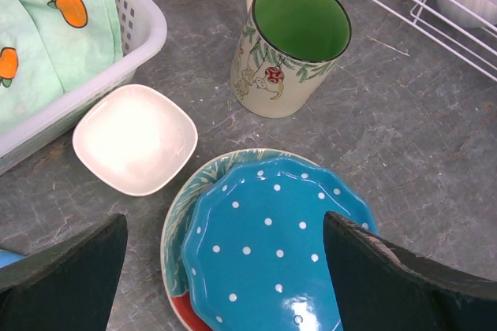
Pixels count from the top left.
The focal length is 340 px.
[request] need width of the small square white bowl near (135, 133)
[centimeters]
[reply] 10.2 centimeters
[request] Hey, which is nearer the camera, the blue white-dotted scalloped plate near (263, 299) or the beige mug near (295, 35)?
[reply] the blue white-dotted scalloped plate
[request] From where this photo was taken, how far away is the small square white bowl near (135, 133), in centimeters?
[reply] 34.7 centimeters
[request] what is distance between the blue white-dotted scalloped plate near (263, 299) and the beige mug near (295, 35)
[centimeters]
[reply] 28.8 centimeters
